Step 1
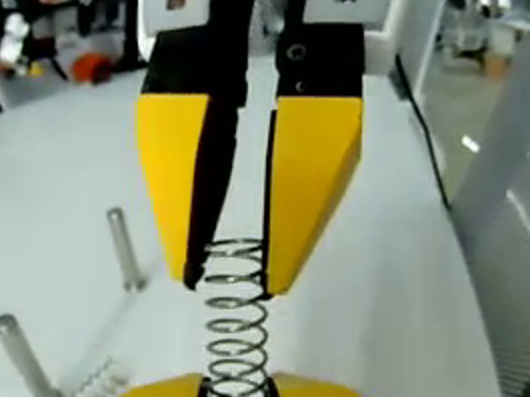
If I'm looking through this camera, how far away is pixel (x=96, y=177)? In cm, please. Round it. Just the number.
49
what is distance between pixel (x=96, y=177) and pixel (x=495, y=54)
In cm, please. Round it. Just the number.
485
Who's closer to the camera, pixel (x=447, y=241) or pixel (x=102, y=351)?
pixel (x=102, y=351)
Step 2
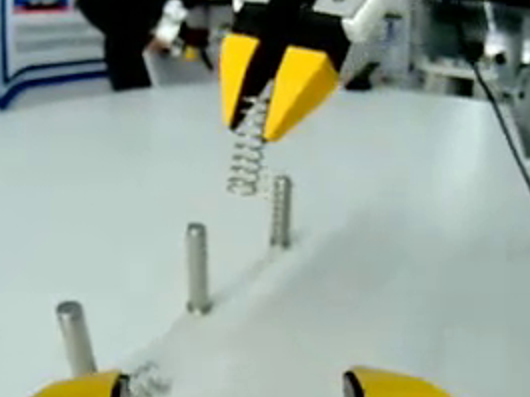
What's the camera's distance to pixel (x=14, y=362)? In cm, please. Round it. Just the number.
19
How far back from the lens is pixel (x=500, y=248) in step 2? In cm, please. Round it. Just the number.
34
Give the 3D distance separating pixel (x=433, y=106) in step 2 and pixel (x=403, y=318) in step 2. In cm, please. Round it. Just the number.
106
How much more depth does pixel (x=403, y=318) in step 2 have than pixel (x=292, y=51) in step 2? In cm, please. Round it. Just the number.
6
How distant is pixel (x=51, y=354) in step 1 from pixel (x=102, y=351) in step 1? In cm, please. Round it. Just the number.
3
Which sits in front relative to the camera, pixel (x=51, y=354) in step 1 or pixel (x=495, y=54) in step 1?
pixel (x=51, y=354) in step 1
